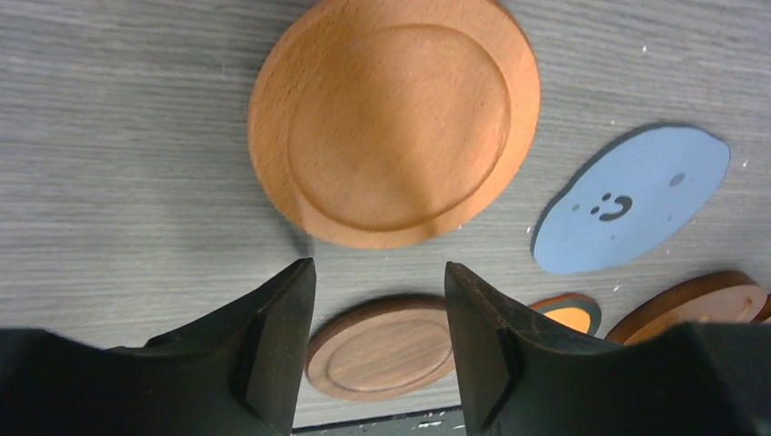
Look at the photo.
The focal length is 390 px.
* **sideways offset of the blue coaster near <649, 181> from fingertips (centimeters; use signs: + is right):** 12
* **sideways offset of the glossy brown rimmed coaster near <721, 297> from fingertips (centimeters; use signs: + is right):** 21
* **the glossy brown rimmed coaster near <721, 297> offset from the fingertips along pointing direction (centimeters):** 4
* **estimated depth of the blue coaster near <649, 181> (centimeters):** 17
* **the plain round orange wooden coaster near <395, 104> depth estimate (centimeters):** 11
